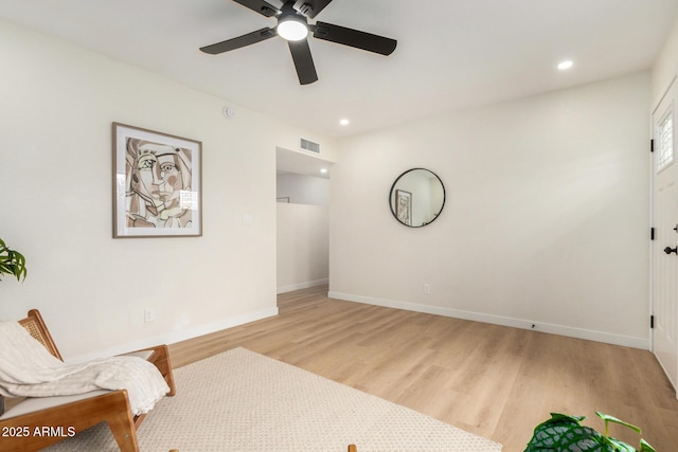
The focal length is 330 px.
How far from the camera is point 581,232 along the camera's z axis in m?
3.28

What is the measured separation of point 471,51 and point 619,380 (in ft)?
8.95

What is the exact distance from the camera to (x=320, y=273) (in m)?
6.68

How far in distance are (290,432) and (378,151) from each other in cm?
381

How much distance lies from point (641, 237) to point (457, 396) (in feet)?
7.81

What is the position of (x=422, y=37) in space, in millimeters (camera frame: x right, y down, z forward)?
(629, -1426, 2484)

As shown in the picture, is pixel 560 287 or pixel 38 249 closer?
pixel 38 249

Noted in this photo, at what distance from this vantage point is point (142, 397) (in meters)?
1.67

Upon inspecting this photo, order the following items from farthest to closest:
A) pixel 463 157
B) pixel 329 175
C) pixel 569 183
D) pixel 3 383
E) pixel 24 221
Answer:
pixel 329 175
pixel 463 157
pixel 569 183
pixel 24 221
pixel 3 383

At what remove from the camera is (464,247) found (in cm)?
401

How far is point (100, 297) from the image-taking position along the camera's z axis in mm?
2742

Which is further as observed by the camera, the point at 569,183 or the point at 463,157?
the point at 463,157

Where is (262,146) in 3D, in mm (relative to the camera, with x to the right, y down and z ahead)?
(-957, -990, 4094)

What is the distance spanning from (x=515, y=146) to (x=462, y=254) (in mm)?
1367

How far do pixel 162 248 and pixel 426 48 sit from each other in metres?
2.95

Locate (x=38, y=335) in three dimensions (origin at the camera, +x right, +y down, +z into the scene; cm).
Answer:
(-184, 67, 201)

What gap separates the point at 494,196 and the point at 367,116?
1.83 metres

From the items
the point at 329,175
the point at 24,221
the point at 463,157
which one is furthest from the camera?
the point at 329,175

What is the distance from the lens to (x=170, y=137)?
3188 mm

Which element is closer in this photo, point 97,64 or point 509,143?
point 97,64

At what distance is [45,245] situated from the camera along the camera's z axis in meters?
2.48

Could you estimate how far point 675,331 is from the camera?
2209 mm

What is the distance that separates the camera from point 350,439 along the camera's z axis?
174cm
